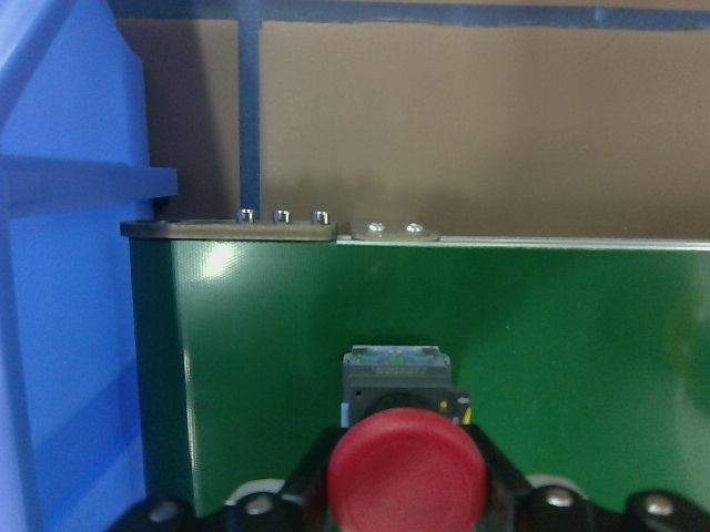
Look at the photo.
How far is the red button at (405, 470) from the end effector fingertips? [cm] 4.2 cm
